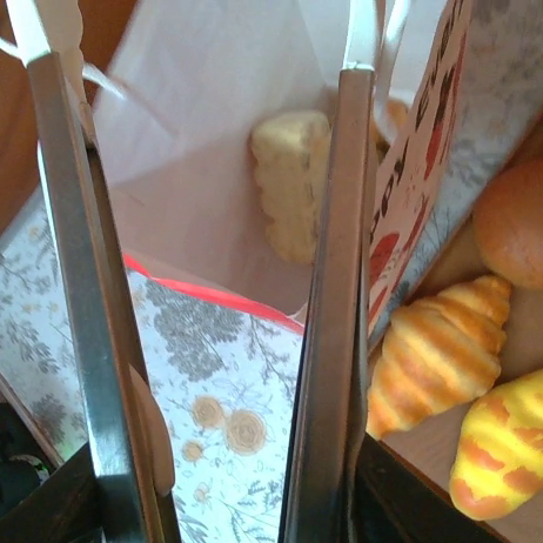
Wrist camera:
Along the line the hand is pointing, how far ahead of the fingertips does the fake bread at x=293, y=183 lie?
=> 9.7 inches
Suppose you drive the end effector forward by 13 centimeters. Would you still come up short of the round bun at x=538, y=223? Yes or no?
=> yes
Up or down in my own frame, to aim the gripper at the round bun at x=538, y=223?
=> down
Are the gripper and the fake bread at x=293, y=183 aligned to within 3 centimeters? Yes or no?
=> no
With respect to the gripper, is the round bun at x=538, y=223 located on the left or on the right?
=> right
